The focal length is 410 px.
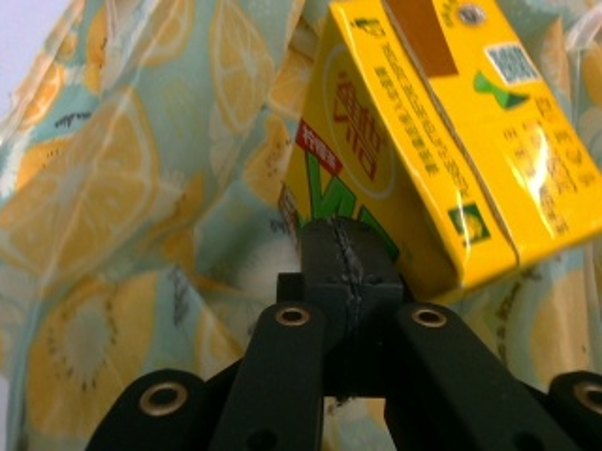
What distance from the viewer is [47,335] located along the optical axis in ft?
0.329

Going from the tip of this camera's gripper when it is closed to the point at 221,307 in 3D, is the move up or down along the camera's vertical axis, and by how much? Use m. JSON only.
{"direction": "down", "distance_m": 0.025}

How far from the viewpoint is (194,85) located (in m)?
0.116

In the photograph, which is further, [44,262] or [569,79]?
[569,79]

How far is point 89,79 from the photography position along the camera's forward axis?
0.192m

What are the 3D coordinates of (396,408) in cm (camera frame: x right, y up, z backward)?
(1.7, -3.4, -7.4)

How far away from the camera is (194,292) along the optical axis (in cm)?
9.3

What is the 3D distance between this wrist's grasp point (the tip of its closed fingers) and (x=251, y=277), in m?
0.069

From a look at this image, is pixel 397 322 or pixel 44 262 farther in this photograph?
pixel 44 262

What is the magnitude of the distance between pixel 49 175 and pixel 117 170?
17 millimetres

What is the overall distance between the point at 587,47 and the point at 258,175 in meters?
0.131

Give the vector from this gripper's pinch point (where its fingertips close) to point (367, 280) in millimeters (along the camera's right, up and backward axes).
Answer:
(4, -3, 35)

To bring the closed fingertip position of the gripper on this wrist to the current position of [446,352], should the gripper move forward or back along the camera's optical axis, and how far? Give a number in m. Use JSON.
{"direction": "back", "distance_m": 0.051}

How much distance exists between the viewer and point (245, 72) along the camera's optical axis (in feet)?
0.460

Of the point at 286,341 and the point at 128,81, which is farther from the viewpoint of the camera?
the point at 128,81

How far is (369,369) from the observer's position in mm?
80

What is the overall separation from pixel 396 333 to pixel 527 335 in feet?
0.164

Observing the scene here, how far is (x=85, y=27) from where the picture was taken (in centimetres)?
19.7

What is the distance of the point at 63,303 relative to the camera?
0.330 feet

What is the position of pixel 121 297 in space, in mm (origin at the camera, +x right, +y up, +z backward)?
(-46, -18, -103)

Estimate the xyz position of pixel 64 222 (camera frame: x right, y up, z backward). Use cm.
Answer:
(-5.3, 0.1, -9.1)

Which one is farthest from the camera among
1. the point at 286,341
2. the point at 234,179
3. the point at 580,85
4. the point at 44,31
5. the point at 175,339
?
the point at 44,31

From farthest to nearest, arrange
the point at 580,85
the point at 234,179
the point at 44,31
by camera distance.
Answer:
the point at 44,31 > the point at 234,179 > the point at 580,85

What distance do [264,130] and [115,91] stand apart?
95mm

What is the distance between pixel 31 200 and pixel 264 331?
0.071 m

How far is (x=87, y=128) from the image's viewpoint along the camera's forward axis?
10.1cm
